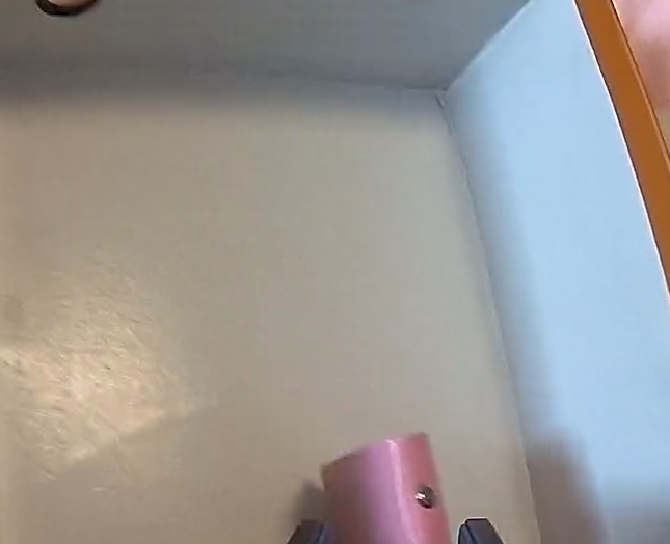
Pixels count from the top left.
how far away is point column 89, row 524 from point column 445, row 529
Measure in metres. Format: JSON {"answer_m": 0.120}
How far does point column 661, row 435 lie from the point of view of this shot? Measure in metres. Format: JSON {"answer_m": 0.239}
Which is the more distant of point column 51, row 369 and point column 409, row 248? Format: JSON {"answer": "point column 409, row 248"}
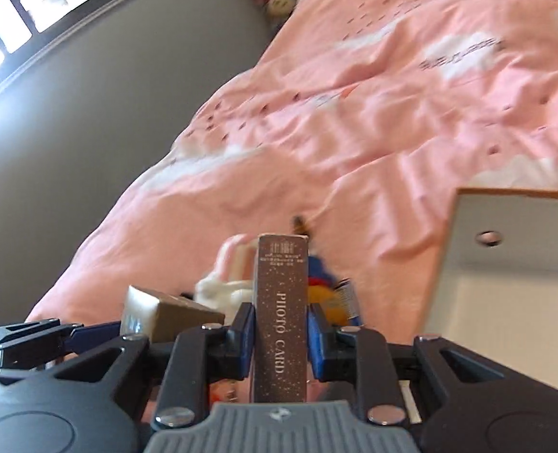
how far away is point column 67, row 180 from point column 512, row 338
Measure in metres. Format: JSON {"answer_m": 1.456}
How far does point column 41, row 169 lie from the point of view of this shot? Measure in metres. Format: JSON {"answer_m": 1.145}
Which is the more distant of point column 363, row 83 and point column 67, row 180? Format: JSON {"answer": "point column 67, row 180"}
